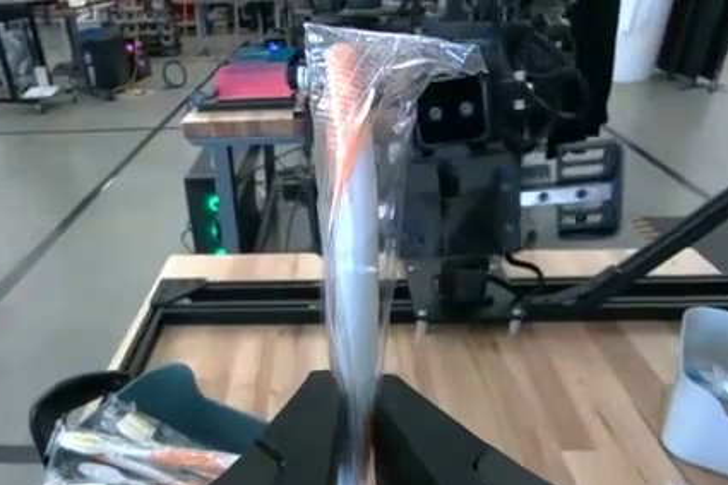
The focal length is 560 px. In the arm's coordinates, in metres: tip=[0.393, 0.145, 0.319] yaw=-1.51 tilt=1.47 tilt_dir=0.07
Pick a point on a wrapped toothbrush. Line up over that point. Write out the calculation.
Wrapped toothbrush: at (352, 257)
Going straight down, the gripper lands at: (356, 409)
Gap right in the picture ≈ 0.001 m
Gap up in the picture ≈ 0.001 m
Picture right, in the arm's axes = (cos(yaw), sin(yaw)) = (cos(-1.51), sin(-1.51)) = (0.061, -0.998)
Picture up, in the arm's axes = (-sin(yaw), cos(yaw)) = (0.998, 0.061)
Move = gap right · picture right + gap up · picture up = 0.001 · (0.061, -0.998) + 0.001 · (0.998, 0.061) = (0.001, -0.001) m
New position = tip + move = (0.393, 0.145) + (0.001, -0.001) = (0.394, 0.144) m
Distance to move = √(0.001² + (-0.001)²) = 0.001 m
Already lined up (within 0.02 m)? 0.001 < 0.02, so yes
